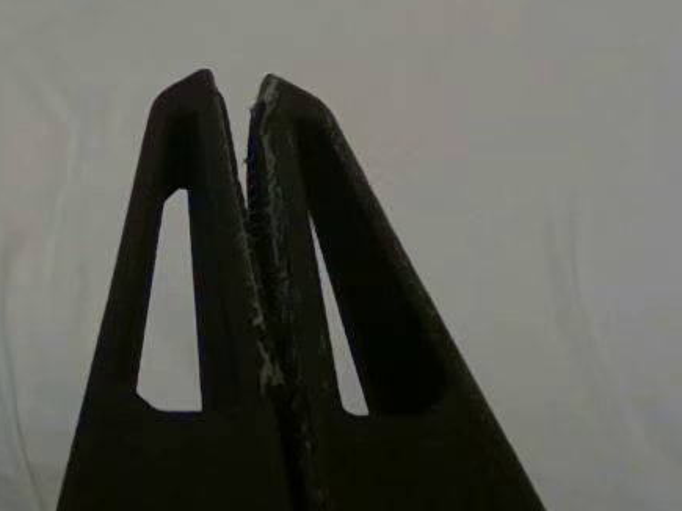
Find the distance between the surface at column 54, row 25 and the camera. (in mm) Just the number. 406
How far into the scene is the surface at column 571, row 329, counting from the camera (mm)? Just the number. 342
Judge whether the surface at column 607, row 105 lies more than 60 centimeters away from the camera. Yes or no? No
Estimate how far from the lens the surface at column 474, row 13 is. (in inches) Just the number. 16.8
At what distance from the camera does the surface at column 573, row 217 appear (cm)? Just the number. 36.5
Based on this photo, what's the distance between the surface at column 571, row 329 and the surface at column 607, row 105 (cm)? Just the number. 10.2
